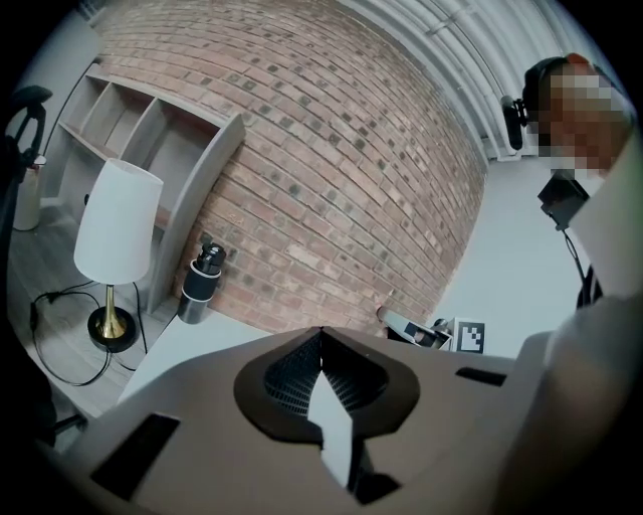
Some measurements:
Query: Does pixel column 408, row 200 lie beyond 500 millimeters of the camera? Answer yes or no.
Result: Yes
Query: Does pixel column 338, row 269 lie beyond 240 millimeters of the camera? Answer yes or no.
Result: Yes
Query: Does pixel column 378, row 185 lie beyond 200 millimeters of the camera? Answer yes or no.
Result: Yes
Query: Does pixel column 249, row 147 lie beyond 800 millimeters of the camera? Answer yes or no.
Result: No
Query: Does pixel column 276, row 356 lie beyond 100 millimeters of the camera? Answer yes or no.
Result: No
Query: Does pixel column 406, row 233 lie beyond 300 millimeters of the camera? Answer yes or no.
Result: Yes
